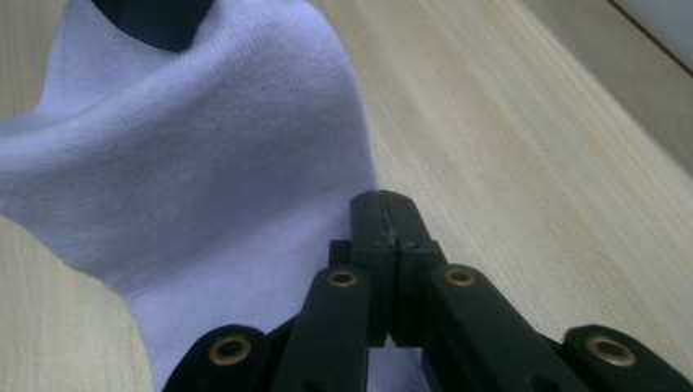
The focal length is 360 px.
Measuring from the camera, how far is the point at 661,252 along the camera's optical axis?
0.357 feet

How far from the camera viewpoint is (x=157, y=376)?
101 millimetres

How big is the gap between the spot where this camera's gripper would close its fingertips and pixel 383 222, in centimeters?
3.0

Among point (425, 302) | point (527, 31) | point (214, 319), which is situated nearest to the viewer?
point (425, 302)

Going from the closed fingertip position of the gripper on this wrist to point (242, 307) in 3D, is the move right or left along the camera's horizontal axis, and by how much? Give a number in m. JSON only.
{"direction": "left", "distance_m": 0.038}

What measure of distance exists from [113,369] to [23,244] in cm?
5.8

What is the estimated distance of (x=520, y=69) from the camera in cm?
13.9

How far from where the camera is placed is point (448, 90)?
0.448ft

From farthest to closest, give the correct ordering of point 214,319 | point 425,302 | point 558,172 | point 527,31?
point 527,31 → point 558,172 → point 214,319 → point 425,302

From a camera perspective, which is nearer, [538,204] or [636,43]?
[538,204]

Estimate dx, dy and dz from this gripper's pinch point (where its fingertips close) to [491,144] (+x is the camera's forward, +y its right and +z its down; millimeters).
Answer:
(14, 43, -25)

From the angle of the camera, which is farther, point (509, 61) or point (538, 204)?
point (509, 61)

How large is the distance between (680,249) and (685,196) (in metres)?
0.019

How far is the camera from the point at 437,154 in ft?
0.414

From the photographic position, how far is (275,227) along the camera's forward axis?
0.337 feet

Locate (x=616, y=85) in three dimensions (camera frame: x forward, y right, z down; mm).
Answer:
(133, 102, -42)

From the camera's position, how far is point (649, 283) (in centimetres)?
10.5

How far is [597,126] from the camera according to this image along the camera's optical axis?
0.416 ft

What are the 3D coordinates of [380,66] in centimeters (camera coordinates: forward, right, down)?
(14.3, 1.4, -5.2)

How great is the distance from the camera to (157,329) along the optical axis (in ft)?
0.321

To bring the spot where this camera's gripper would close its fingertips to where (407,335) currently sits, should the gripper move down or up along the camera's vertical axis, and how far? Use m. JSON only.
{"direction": "down", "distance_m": 0.022}

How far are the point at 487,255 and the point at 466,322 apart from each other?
64mm

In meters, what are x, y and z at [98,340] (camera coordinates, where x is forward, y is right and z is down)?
(0.109, -0.076, 0.045)

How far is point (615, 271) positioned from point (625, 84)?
2.92 inches

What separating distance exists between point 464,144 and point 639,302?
7.0 centimetres

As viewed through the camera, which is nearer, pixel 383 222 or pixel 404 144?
pixel 383 222

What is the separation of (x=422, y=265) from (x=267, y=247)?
51mm
